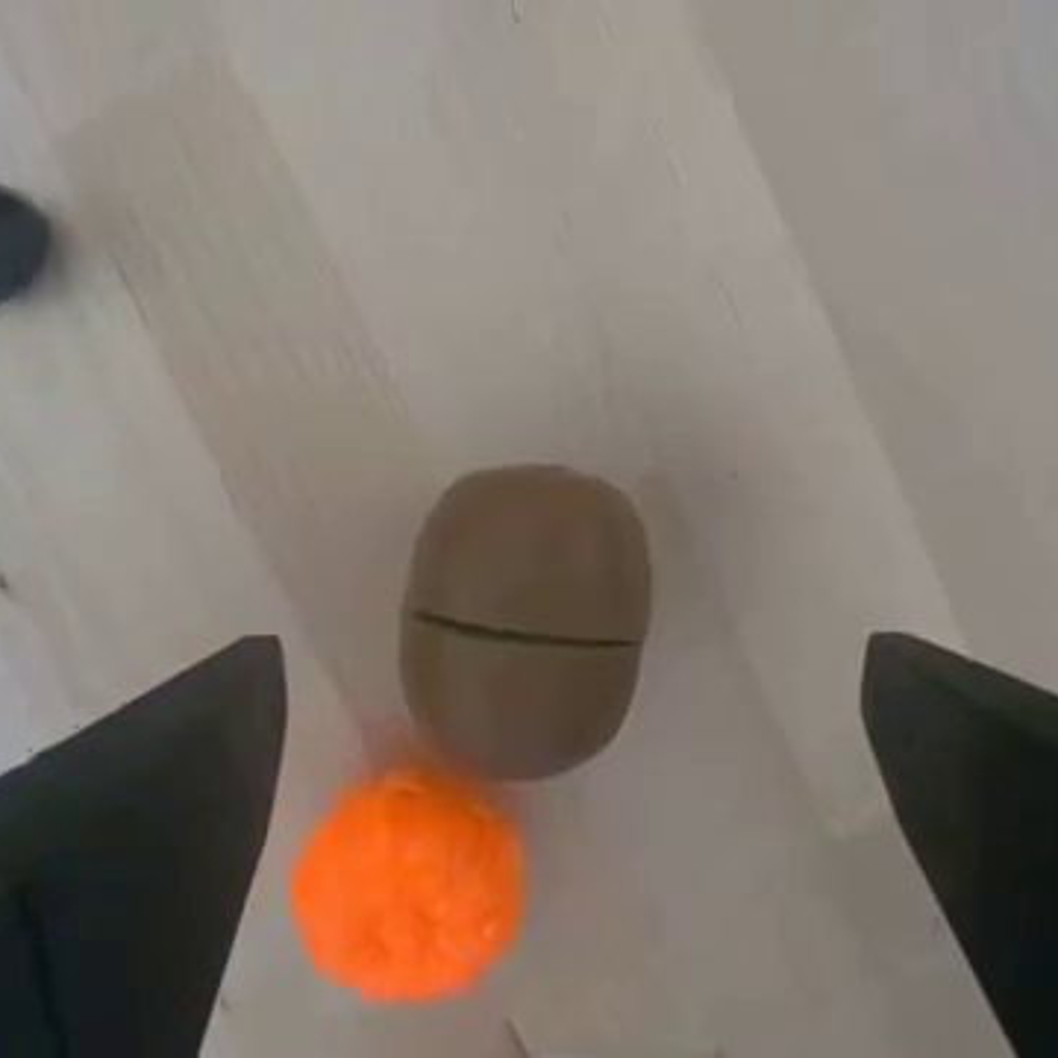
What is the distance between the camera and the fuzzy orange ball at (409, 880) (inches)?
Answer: Looks like 8 inches.
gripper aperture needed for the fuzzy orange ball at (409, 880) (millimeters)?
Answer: It measures about 51 millimeters.
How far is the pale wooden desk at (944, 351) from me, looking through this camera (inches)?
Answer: The depth is 8 inches.
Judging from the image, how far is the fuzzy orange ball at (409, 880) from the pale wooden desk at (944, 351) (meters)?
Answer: About 0.16 meters apart.
